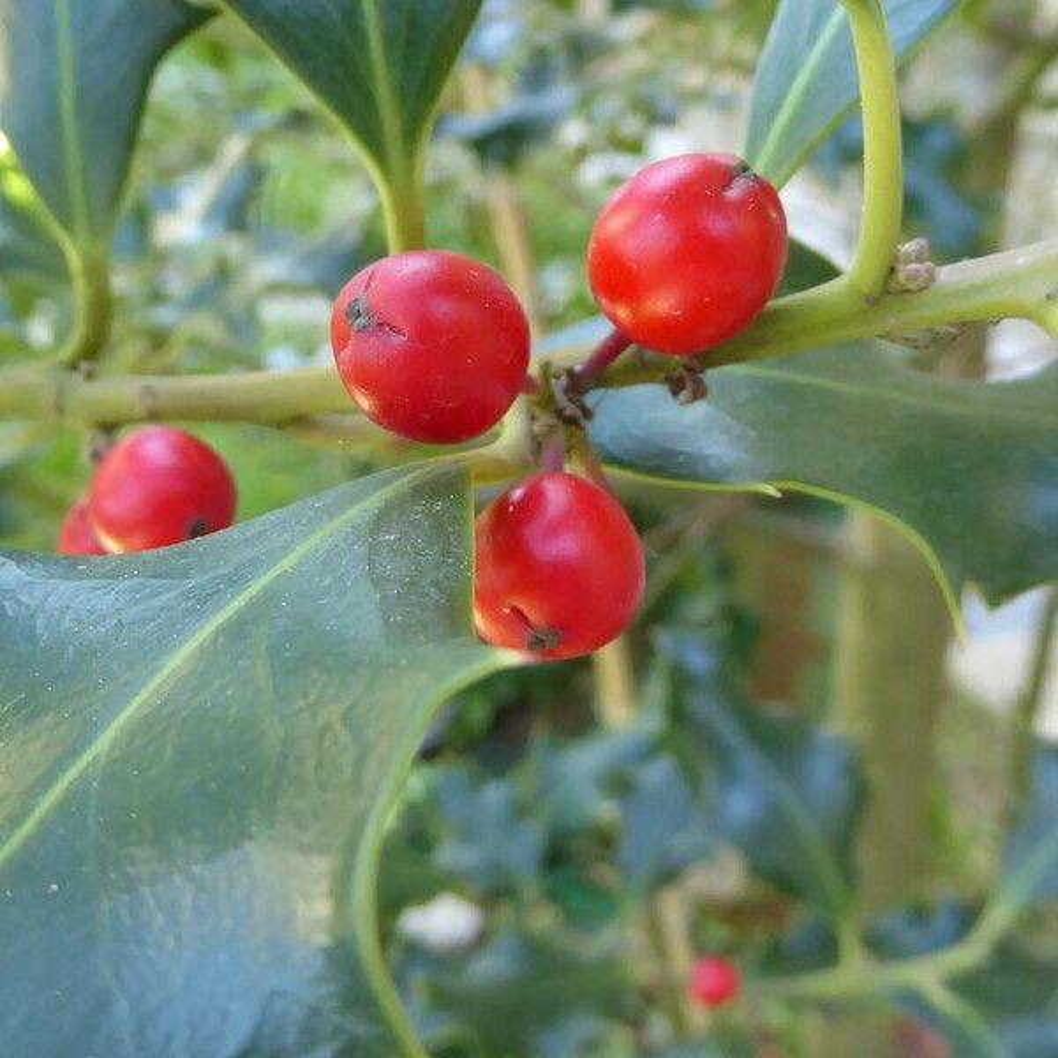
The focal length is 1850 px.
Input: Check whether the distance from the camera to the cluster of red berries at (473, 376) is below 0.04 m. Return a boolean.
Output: false
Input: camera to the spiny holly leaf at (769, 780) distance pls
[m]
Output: 0.189
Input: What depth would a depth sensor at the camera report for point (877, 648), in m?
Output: 0.229
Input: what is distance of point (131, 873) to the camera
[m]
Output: 0.082
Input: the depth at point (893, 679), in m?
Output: 0.231
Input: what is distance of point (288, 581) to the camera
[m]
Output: 0.091
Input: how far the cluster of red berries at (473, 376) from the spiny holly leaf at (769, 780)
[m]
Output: 0.104
